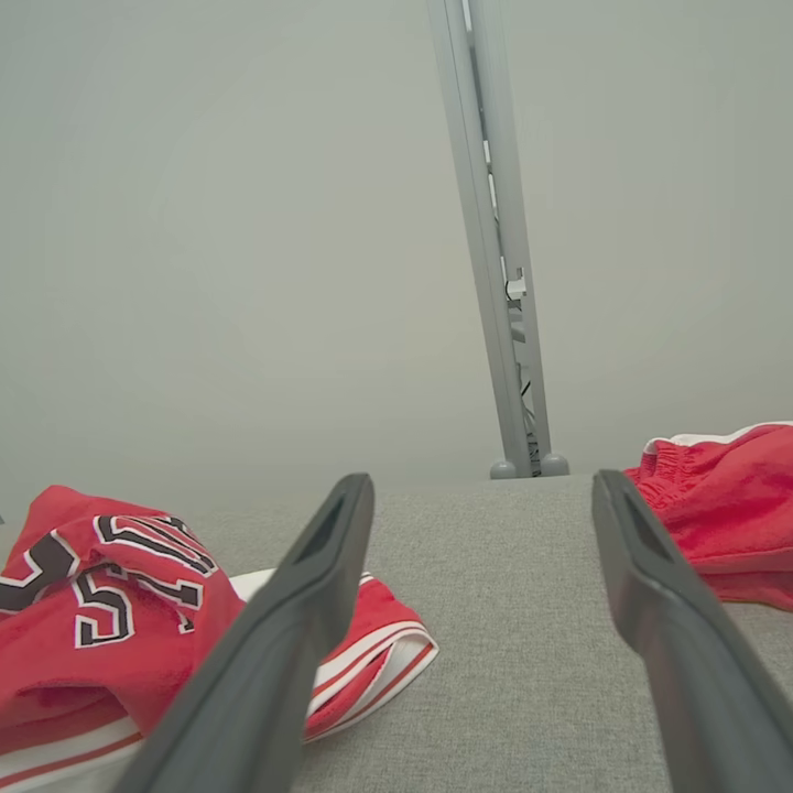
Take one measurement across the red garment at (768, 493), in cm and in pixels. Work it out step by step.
Physical span ≈ 10.2 cm
Endpoints: (760, 426), (784, 608)
Span in the image = √((784 − 760)² + (608 − 426)²) = 184 px
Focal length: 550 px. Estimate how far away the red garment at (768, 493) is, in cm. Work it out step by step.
Distance from the camera = focal length × physical span / span in the image = 550 × 10.2 / 184 = 30.5 cm
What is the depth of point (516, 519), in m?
0.39
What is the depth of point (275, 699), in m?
0.06
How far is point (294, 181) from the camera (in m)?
0.65
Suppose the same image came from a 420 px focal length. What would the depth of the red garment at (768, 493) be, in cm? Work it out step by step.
Distance from the camera = focal length × physical span / span in the image = 420 × 10.2 / 184 = 23.3 cm
